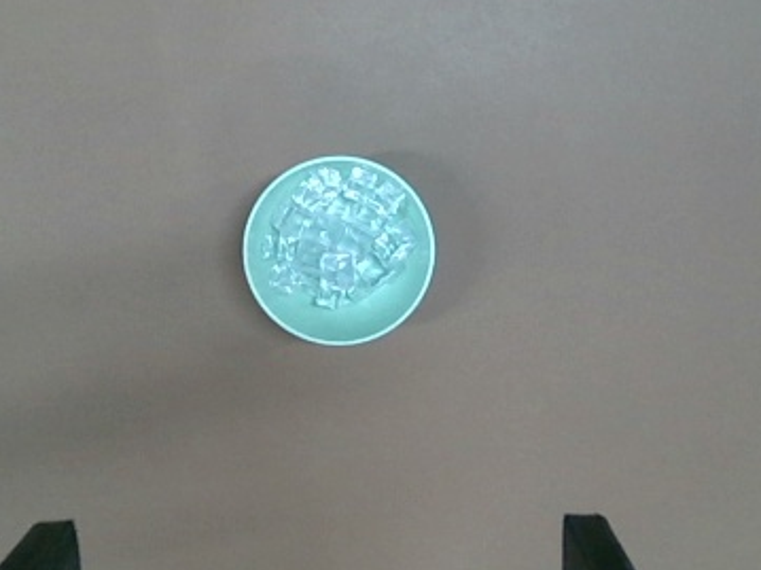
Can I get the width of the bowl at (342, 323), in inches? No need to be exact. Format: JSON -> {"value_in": 5}
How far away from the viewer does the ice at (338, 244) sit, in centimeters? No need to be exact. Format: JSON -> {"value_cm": 60}
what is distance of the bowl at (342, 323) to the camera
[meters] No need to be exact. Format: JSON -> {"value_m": 0.60}
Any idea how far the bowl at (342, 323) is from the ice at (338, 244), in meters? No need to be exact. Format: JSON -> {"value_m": 0.06}
